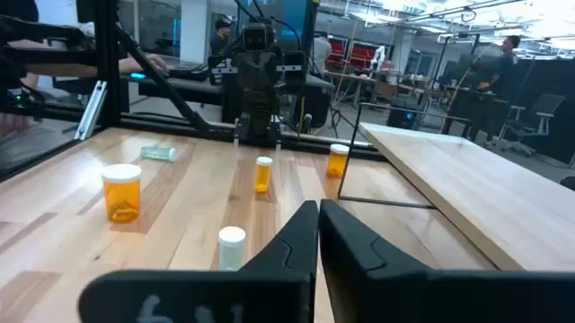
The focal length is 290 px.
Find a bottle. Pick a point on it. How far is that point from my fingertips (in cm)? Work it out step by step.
Where the fingertips would meet: at (319, 211), depth ≈ 10.9 cm
Bottle: at (164, 153), depth ≈ 58.2 cm
Ahead = object depth − fingertip depth = 58.2 − 10.9 = 47.3 cm
Right of the fingertips ≈ -26.6 cm
Down from the fingertips ≈ -3.6 cm
Distance = √(ahead² + right² + down²) = √(47.3² + (-26.6)² + (-3.6)²) = 54.4 cm
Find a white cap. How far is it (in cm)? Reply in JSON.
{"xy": [120, 173], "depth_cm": 36.0}
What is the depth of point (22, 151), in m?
0.515
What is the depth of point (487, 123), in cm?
441.9
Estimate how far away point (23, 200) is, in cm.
38.4
